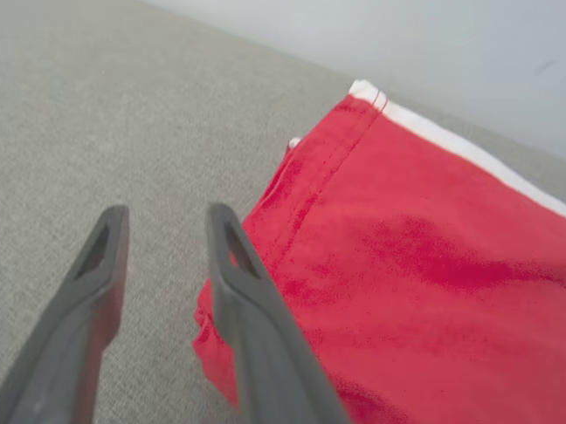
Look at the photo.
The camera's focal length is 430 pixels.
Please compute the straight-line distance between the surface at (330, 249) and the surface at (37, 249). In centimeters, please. About 14.5 centimeters
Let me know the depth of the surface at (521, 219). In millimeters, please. About 195 millimeters
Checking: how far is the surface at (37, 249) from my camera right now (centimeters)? About 20.0 centimeters
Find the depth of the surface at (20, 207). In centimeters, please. About 21.3 centimeters
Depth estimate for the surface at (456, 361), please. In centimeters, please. About 16.0 centimeters
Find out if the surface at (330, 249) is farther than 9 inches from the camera Nope
